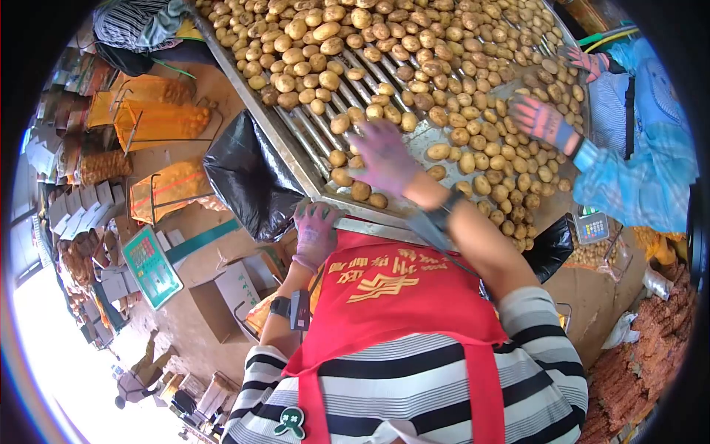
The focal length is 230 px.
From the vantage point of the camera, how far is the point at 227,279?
3.547 ft

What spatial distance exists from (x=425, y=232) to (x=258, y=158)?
2.117ft

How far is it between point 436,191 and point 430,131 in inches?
8.90

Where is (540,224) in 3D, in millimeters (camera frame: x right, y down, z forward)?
(524, -33, 502)

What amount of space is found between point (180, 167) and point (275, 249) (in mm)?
744

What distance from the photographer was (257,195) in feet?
2.408

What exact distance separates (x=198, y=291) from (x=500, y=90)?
1.476 m

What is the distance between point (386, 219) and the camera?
0.490 meters

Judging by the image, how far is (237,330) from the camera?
1064 mm

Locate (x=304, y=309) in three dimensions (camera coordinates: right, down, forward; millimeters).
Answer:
(-89, 122, 358)

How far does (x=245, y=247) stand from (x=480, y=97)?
1530 millimetres

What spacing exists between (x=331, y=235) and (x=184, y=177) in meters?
1.009

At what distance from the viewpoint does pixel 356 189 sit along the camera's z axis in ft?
1.674

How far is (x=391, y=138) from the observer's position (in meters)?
0.358

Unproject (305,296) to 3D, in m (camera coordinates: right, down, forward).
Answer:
(-0.090, 0.103, 0.372)

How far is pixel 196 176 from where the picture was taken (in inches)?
38.89

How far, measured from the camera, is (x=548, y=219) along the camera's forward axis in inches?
19.39

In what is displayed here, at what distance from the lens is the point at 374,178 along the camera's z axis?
0.388m
